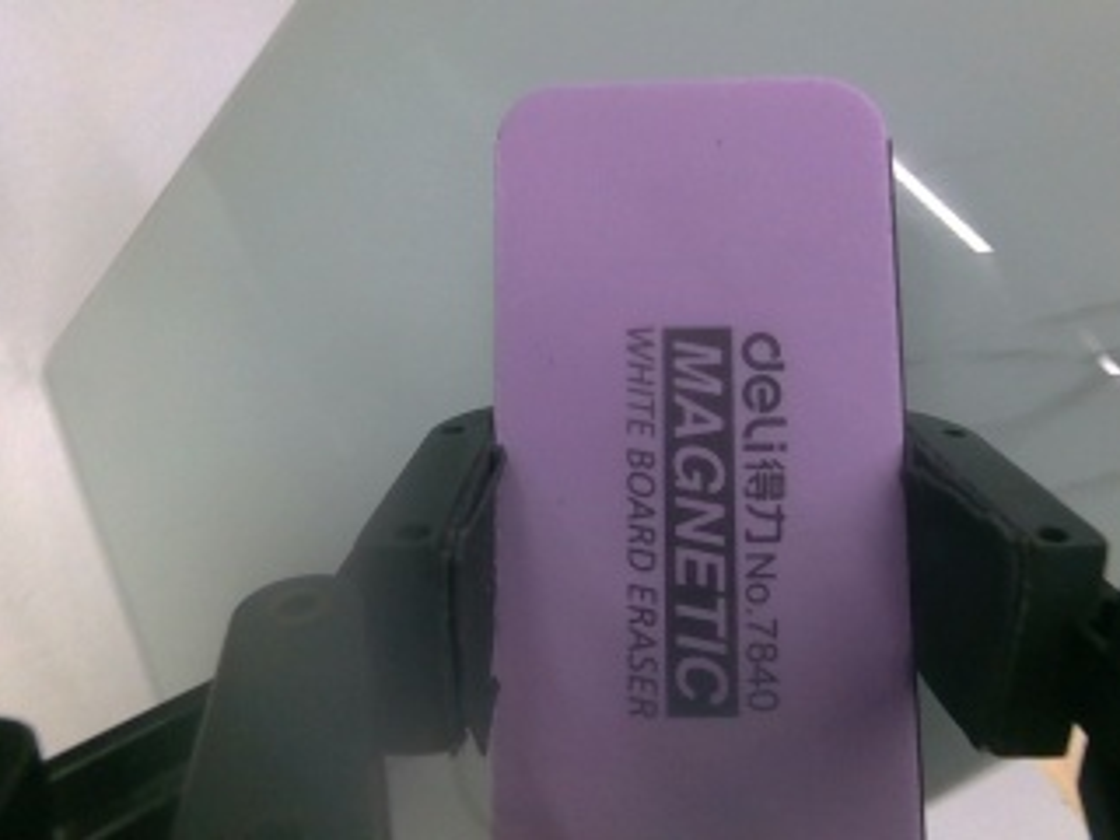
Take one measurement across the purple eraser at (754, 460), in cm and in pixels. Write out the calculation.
Real size ~ 4.4 cm
Endpoints: (509, 460), (897, 460)
Size in pixels = 897 - 509 = 388 px
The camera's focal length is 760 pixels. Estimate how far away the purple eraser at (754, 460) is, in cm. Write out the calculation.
Depth = focal length * real size / size in pixels = 760 * 4.4 / 388 = 8.6 cm
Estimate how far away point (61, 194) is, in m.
0.276
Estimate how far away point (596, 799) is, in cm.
8.5
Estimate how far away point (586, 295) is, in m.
0.089
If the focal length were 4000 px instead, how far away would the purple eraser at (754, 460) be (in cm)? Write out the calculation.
Depth = focal length * real size / size in pixels = 4000 * 4.4 / 388 = 45.4 cm
